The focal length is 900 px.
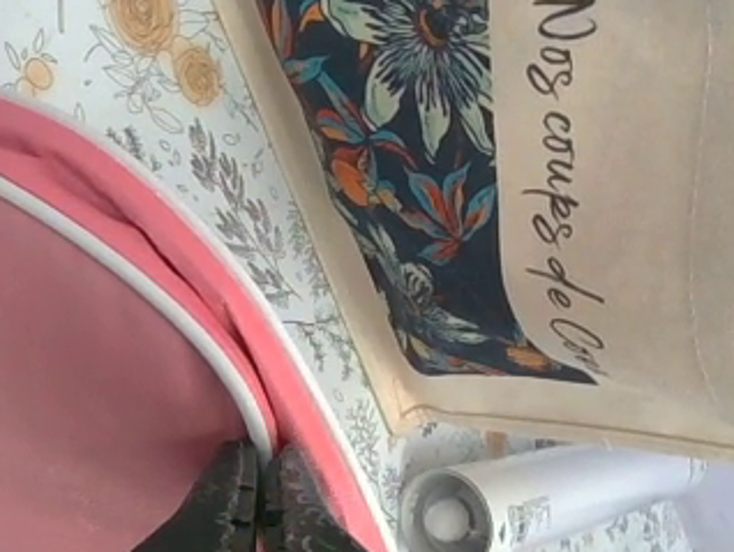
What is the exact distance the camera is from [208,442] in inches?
5.63

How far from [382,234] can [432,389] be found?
12.8 centimetres

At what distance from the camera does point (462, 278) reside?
0.396 m

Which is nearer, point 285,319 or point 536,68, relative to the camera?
point 536,68

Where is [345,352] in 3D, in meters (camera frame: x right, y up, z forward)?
(-0.013, -0.044, 0.517)

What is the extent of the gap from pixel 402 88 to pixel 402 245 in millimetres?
74

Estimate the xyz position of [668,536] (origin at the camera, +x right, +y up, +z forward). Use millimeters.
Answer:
(314, -274, 959)

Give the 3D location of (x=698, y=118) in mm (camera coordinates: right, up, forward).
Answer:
(107, 51, 311)

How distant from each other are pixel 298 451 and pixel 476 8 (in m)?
0.254

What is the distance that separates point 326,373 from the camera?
19.81 inches

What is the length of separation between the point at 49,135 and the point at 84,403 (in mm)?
46

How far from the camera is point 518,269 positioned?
37.2cm

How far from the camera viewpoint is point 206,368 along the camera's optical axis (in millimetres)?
137

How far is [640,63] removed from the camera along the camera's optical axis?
1.054 feet

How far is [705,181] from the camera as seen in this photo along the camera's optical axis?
1.021 ft

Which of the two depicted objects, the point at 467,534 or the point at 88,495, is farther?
the point at 467,534

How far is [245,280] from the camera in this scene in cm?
14.5

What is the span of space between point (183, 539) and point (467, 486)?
0.470 m

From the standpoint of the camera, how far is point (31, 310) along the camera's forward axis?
0.147 metres

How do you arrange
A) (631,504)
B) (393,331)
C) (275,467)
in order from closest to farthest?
(275,467), (393,331), (631,504)

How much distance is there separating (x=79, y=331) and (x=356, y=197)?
300mm

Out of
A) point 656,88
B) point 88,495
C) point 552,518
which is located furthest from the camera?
point 552,518

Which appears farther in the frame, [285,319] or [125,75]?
[285,319]
